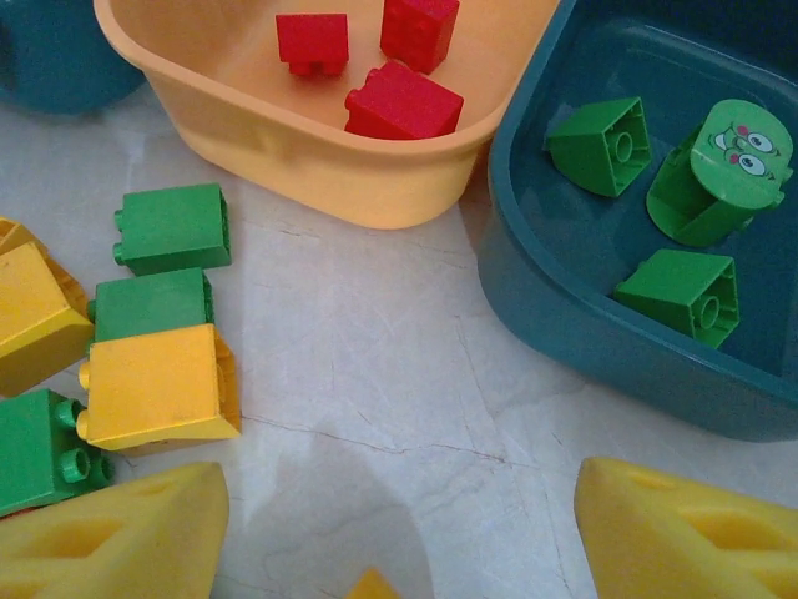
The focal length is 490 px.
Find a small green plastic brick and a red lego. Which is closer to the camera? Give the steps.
Small green plastic brick: at (172, 227), depth ≈ 19.2 cm
Red lego: at (312, 40), depth ≈ 22.1 cm
Compare the depths: 19.2 < 22.1
Closer to the camera: small green plastic brick
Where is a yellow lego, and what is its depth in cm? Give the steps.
Location: (162, 389)
Edges: (89, 403), (234, 379)
Size in pixels = √((234 − 89)² + (403 − 379)²) = 147 px
Actual size ≈ 4.6 cm
Distance from the camera = focal length × actual size / size in pixels = 490 × 4.6 / 147 = 15.3 cm
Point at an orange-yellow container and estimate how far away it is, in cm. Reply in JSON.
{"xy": [264, 124], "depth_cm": 16.3}
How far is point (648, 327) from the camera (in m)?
0.128
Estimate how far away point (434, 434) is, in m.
0.180
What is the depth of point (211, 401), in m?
0.148
